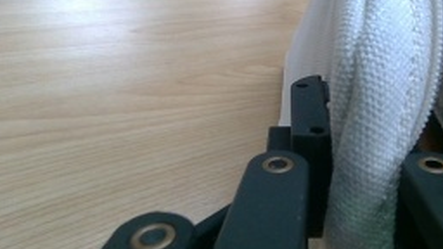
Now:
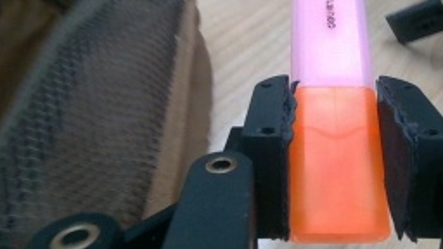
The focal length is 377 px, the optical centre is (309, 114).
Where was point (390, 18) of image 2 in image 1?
out of view
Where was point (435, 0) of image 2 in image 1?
out of view
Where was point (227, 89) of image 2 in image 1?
out of view
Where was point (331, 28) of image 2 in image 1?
out of view
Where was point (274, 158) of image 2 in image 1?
on the gripper
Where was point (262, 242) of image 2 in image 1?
out of view
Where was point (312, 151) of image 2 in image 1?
out of view
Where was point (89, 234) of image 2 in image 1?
on the gripper
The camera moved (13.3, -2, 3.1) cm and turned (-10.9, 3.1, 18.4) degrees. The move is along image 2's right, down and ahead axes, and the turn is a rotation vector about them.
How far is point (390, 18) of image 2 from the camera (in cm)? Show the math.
Match in image 1: out of view, so can't triangulate
Depth by eye ≈ 26.6 cm
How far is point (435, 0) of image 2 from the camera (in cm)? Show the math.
Match in image 1: out of view, so can't triangulate
Depth by eye ≈ 24.6 cm
